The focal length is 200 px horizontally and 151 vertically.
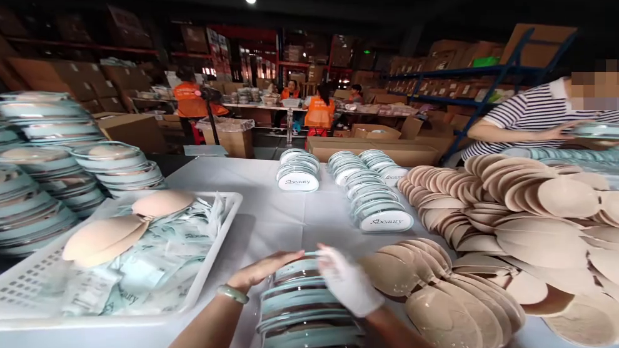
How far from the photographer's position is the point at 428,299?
0.361 metres

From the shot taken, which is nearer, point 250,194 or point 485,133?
point 250,194

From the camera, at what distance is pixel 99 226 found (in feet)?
1.229

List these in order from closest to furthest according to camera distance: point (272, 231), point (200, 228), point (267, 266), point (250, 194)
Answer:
point (267, 266), point (200, 228), point (272, 231), point (250, 194)

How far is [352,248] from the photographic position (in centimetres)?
50.6

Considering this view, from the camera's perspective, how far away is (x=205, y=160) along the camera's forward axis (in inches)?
45.51

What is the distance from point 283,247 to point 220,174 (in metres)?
0.641

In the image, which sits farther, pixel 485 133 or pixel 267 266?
pixel 485 133

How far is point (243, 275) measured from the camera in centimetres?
32.8

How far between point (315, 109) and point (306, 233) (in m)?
3.049

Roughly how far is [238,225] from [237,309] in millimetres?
330

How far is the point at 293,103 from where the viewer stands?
3596 millimetres

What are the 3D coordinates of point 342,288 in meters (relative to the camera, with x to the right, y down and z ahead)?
(0.051, 0.234, 0.283)

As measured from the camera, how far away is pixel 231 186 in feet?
2.772

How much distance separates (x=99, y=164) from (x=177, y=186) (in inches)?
11.27

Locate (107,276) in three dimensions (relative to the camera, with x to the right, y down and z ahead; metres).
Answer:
(-0.375, 0.251, 0.353)

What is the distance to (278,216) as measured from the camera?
2.159ft

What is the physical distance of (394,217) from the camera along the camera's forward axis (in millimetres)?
579

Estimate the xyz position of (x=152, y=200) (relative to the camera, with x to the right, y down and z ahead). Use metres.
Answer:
(-0.385, 0.087, 0.489)

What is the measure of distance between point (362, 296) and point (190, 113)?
8.743 feet

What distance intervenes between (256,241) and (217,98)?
2221mm

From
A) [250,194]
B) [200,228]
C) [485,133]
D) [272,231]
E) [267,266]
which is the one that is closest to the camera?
[267,266]
